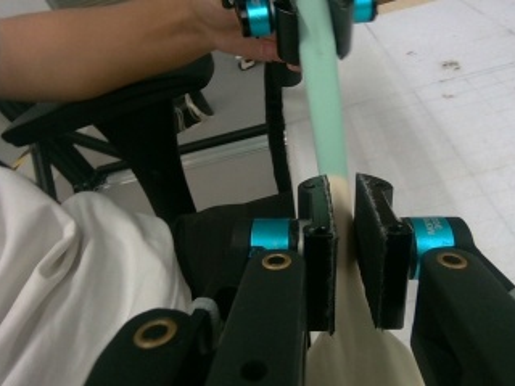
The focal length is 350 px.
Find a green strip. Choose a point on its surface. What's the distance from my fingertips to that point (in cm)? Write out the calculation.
Where the fingertips would meet: pixel (333, 213), depth ~ 11.2 cm
Green strip: pixel (319, 58), depth ~ 12.7 cm
Ahead = object depth - fingertip depth = 12.7 - 11.2 = 1.5 cm
Right of the fingertips ~ -0.4 cm
Down from the fingertips ~ -5.5 cm
Straight-line distance = sqrt(ahead**2 + right**2 + down**2) = sqrt(1.5**2 + (-0.4)**2 + (-5.5)**2) = 5.7 cm
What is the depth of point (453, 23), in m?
0.406
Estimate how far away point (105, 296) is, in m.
0.247
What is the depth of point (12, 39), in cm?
31.5
